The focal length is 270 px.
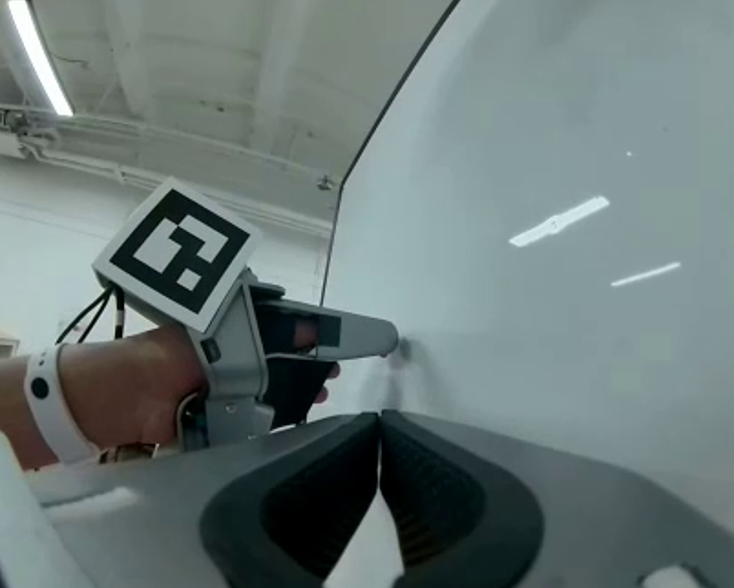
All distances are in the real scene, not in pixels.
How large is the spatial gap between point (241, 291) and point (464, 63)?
0.269m

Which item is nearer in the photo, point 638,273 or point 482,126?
point 638,273

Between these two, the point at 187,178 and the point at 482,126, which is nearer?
the point at 482,126

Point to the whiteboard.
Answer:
(671, 174)

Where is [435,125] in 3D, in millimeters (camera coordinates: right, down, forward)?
(67, -165, 237)

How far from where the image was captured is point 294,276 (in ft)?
11.150

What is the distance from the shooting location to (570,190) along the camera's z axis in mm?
102

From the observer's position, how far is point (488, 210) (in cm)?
15.6

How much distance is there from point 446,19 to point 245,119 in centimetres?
348.0

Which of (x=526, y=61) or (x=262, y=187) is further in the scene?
(x=262, y=187)

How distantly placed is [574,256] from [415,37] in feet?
9.118

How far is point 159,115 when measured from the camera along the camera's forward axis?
8.608 ft

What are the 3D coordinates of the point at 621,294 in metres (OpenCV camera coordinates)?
(0.092, 0.002, 0.079)

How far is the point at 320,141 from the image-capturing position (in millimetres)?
3162

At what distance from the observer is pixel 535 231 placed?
0.395ft

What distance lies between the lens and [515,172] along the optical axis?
0.447ft

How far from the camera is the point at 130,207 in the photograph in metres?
2.676

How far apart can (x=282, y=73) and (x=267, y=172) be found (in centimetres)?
138.9
